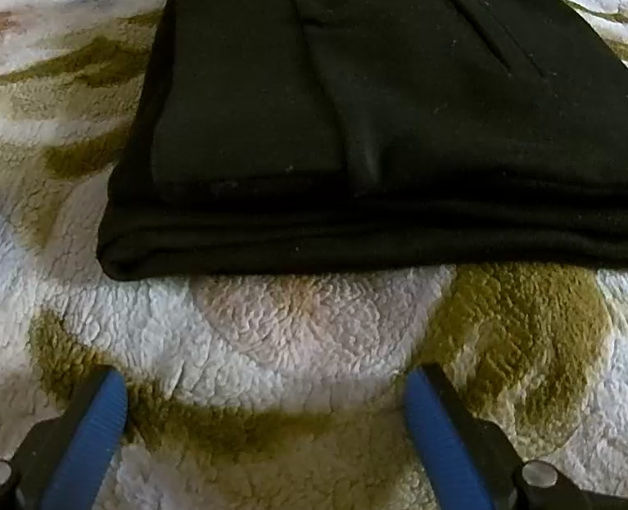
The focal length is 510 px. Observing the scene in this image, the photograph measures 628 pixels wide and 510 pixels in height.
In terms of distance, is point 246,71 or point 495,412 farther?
point 246,71

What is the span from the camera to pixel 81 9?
0.770 ft

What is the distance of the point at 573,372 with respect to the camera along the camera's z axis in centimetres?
11.8

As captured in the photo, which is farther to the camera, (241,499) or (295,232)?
(295,232)

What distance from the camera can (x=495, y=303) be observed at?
12.9 centimetres

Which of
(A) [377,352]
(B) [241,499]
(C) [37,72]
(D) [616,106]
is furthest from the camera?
(C) [37,72]

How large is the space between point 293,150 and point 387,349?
0.056m

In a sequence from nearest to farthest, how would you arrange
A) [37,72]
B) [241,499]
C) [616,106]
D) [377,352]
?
[241,499], [377,352], [616,106], [37,72]

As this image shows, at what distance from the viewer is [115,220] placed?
13.3cm

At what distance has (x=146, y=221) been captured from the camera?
0.130 meters

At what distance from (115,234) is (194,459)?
65 millimetres

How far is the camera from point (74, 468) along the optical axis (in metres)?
0.077

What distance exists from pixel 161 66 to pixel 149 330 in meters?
0.098

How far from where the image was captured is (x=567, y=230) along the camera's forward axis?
12.9 centimetres

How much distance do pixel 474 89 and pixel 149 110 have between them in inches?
3.99

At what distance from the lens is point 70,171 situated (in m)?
0.161

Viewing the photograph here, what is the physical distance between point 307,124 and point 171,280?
0.187ft

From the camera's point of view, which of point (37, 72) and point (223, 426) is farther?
point (37, 72)

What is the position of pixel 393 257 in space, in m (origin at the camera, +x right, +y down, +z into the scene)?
(0.021, 0.001, 0.133)

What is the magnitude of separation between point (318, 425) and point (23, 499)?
68mm

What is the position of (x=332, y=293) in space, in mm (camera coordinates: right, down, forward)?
(5, 10, 136)

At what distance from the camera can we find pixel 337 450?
10.8cm

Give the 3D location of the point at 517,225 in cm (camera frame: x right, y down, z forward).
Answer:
(5.6, -0.8, 12.9)
